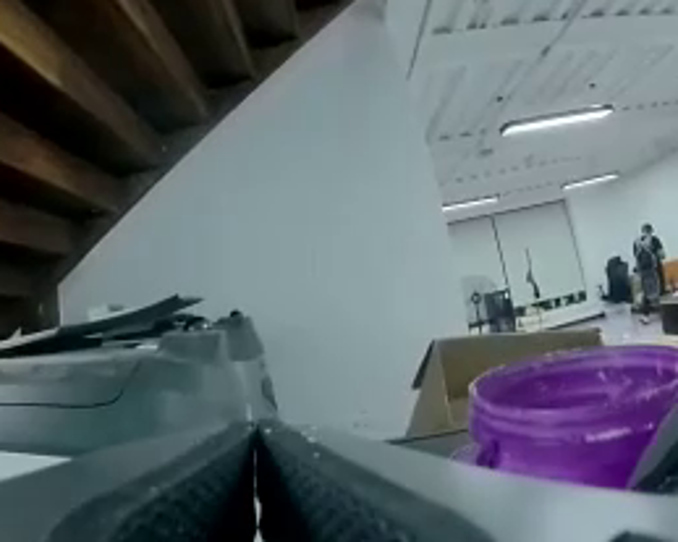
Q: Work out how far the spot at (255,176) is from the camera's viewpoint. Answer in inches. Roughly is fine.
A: 62 in
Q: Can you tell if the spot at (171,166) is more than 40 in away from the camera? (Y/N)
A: Y
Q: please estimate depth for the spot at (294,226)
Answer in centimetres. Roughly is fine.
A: 160 cm
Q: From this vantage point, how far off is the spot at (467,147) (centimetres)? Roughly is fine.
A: 383 cm
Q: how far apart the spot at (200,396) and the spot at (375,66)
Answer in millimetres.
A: 1676 mm
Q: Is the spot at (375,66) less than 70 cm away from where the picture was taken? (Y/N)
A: N
